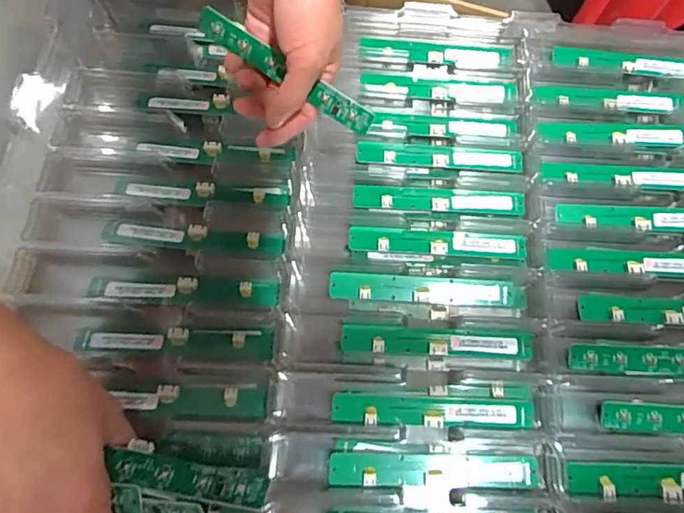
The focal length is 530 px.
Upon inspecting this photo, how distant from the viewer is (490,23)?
467mm

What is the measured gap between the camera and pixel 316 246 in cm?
42.9

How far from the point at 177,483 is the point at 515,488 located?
0.215m

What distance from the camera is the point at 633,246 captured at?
0.413 meters

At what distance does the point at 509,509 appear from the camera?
1.188 ft

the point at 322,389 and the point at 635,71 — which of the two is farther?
the point at 635,71

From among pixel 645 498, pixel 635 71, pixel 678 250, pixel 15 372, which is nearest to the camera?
pixel 15 372

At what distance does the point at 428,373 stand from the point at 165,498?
0.185m

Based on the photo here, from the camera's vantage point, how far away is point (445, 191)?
422mm

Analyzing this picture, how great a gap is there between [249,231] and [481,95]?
0.233 meters

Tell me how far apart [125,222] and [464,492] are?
0.316 metres

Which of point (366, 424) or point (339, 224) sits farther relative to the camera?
point (339, 224)

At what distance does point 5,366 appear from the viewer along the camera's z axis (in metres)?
0.270

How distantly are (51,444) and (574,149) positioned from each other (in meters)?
0.425

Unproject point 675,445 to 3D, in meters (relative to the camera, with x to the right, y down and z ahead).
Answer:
(0.234, 0.130, 0.366)

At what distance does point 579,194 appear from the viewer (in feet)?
1.377

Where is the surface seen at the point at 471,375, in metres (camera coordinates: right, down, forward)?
(0.098, 0.086, 0.396)

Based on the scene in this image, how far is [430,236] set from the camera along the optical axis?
1.349 ft

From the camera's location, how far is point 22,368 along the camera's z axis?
275mm

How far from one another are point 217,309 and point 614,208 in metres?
0.327

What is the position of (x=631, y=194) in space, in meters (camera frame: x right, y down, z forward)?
(0.244, -0.053, 0.419)

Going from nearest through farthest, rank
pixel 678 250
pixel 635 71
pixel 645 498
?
pixel 645 498
pixel 678 250
pixel 635 71

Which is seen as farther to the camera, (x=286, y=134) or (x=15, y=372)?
(x=286, y=134)
